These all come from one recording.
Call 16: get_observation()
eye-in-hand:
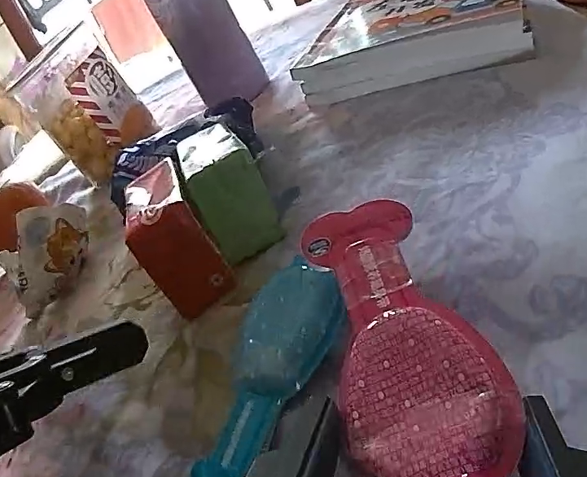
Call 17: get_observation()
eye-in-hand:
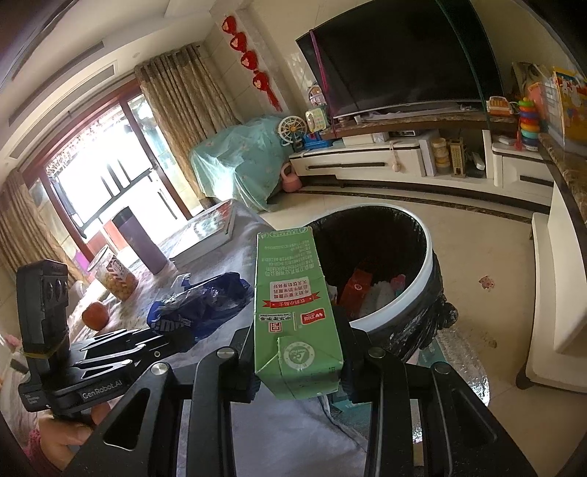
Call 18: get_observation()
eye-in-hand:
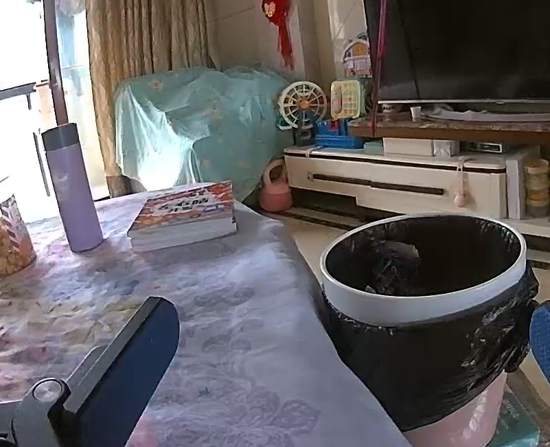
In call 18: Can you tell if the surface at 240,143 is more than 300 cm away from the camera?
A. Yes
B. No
B
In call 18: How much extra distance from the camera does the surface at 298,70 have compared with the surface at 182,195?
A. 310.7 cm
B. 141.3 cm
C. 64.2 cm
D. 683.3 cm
B
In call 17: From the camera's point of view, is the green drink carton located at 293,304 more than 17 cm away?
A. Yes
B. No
B
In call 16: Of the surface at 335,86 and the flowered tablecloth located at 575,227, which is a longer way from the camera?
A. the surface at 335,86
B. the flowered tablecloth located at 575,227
A
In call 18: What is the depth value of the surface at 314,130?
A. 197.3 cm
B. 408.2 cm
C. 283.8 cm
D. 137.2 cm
A
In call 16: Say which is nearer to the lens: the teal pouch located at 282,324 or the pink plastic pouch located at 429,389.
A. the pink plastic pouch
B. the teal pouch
A
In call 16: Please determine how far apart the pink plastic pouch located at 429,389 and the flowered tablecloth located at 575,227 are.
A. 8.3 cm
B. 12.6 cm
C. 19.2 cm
A
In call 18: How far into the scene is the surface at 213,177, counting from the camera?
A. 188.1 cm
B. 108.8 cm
A
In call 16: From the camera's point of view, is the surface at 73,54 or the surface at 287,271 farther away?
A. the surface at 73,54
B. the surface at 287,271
A
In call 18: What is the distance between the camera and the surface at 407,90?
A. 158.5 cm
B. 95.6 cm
A
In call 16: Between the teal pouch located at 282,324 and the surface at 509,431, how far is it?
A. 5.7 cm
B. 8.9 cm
B
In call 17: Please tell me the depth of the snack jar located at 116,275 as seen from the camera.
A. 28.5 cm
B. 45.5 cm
B
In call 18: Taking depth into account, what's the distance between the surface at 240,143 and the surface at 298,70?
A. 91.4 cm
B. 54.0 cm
B
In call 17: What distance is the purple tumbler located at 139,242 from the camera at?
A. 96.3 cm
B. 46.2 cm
B
